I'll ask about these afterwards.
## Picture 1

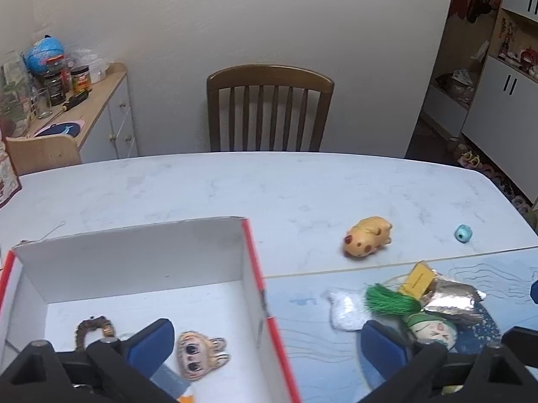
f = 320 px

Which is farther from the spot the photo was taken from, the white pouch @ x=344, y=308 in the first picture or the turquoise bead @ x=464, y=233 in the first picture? The turquoise bead
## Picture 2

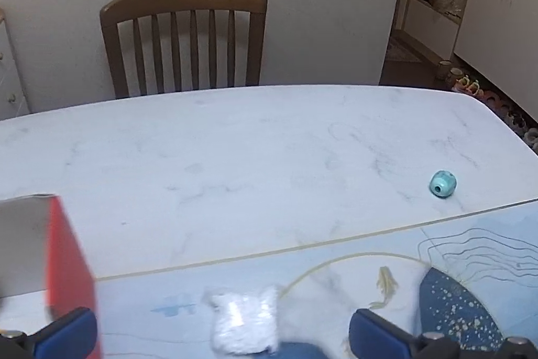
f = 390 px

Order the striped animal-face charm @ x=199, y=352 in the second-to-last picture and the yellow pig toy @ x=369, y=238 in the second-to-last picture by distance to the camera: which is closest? The striped animal-face charm
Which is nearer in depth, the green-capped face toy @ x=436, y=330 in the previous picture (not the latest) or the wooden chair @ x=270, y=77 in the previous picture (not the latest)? The green-capped face toy
